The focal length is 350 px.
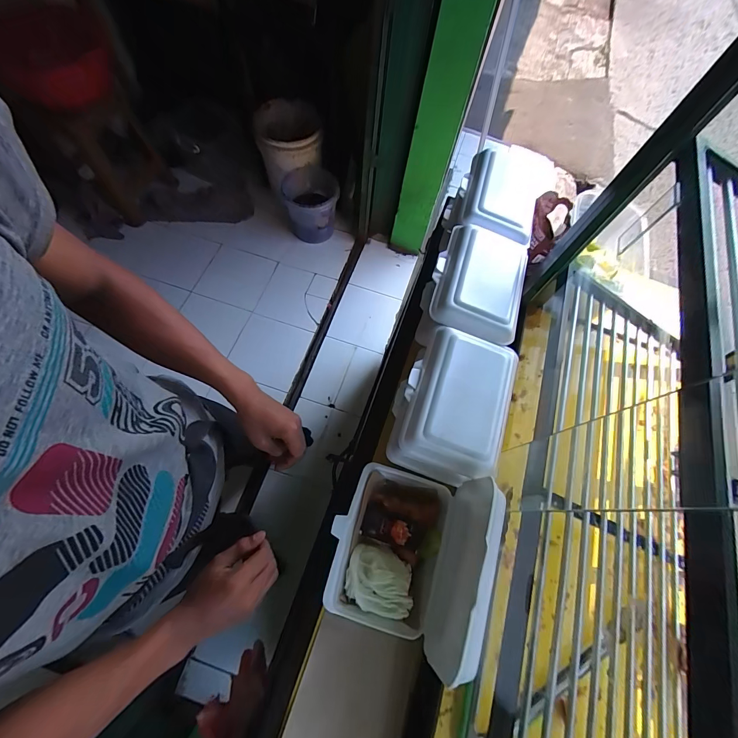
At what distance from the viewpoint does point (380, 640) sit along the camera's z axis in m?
0.48

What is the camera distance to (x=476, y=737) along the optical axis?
0.38 m

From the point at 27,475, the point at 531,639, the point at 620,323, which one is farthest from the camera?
the point at 620,323

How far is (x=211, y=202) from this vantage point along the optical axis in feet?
5.37

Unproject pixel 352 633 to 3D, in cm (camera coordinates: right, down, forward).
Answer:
(-2.3, 36.2, 48.2)

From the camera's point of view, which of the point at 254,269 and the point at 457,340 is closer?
the point at 457,340

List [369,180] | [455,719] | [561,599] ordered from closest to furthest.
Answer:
[455,719], [561,599], [369,180]

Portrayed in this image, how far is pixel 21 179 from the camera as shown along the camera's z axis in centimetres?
23.4

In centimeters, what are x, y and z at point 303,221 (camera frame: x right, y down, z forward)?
(-29.3, -65.7, 156.3)

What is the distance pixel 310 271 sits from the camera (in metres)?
1.61

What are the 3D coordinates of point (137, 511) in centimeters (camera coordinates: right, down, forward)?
(-19.8, 12.3, 30.1)

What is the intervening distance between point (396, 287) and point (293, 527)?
109.2 centimetres

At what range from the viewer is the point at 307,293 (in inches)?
62.40

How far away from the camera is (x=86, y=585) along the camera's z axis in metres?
0.27

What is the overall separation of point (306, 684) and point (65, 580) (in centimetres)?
34.9

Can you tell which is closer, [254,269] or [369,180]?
[369,180]

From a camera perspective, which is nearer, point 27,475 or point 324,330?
point 27,475

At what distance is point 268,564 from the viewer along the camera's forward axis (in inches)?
17.19

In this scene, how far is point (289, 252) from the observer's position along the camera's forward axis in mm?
1630

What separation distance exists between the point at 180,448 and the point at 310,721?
1.202ft

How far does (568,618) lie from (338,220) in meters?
1.65

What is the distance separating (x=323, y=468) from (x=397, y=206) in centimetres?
111.7

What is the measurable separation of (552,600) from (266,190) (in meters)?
1.68
